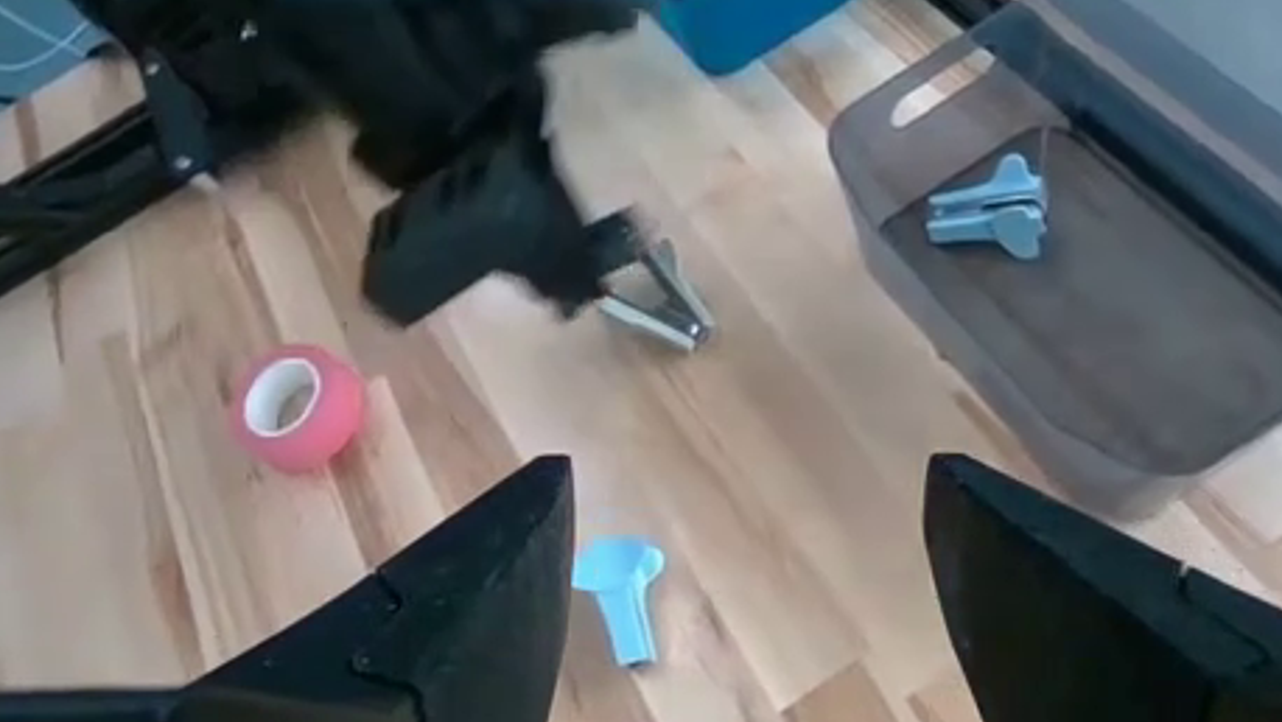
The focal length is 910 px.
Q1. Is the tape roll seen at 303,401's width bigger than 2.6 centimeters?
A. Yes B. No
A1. A

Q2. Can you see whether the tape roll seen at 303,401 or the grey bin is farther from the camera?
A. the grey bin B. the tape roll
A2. B

